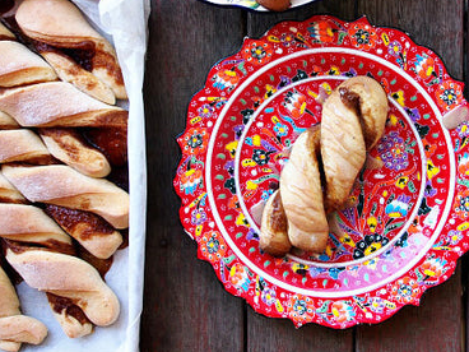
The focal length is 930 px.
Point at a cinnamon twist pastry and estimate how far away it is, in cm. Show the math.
Position in the image: (324, 167)
Edges: (274, 254), (374, 80)
Size in pixels = √((374 - 274)² + (254 - 80)²) = 201 px
True size ≈ 16.0 cm
Depth = focal length × true size / size in pixels = 930 × 16.0 / 201 = 74.0 cm
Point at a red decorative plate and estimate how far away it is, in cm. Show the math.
Position in the image: (385, 197)
Edges: (196, 95), (464, 250)
Size in pixels = √((464 - 196)² + (250 - 95)²) = 310 px
True size ≈ 25.7 cm
Depth = focal length × true size / size in pixels = 930 × 25.7 / 310 = 77.1 cm
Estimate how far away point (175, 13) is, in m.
0.788
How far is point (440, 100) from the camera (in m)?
0.767
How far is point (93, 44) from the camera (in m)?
0.760
